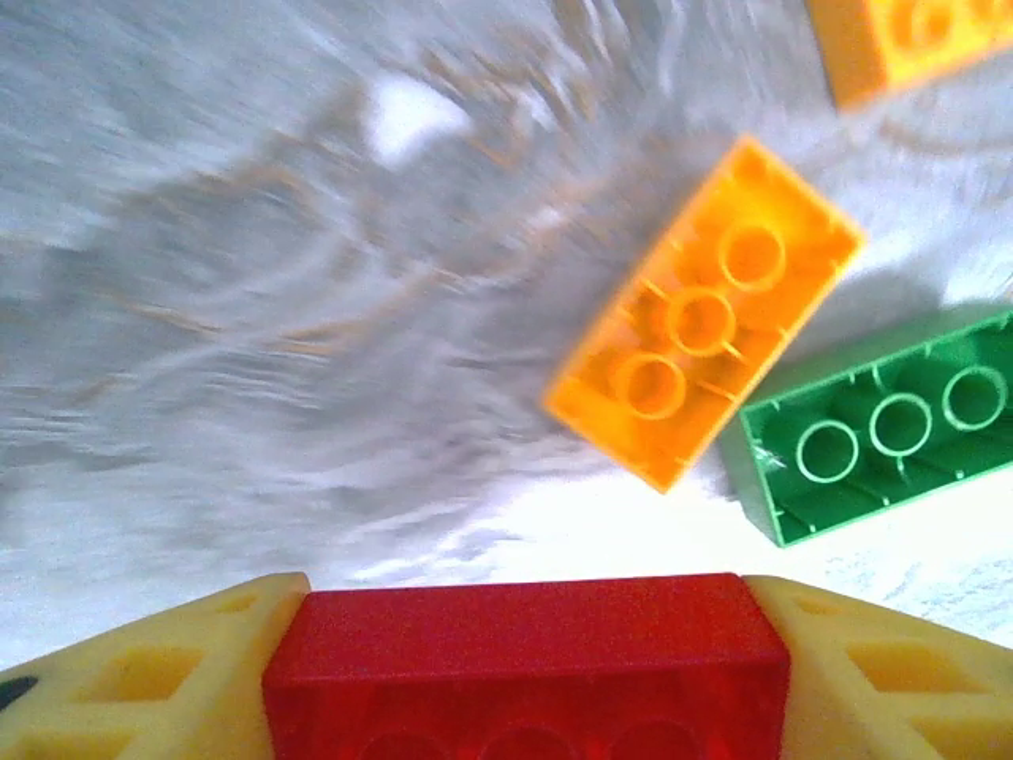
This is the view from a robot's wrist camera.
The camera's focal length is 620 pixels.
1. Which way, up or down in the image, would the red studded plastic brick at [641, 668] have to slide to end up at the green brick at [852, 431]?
Up
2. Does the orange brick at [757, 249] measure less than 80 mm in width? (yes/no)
Yes
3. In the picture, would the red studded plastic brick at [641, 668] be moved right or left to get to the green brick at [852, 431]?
Right
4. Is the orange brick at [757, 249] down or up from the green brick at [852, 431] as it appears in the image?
Up
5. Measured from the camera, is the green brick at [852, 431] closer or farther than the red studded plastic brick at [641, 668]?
Farther
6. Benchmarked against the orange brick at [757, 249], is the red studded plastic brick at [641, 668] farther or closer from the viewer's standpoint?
Closer
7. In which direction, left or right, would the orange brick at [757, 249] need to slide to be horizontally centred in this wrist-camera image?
Left
